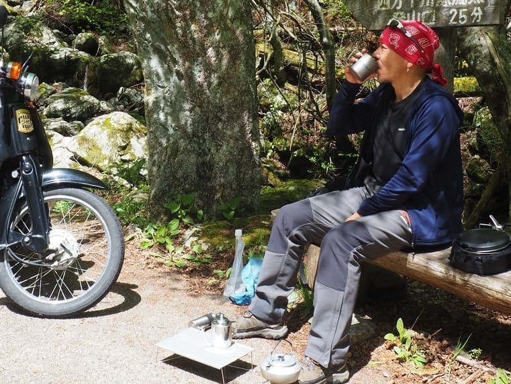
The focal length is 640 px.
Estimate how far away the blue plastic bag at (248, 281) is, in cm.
396.9
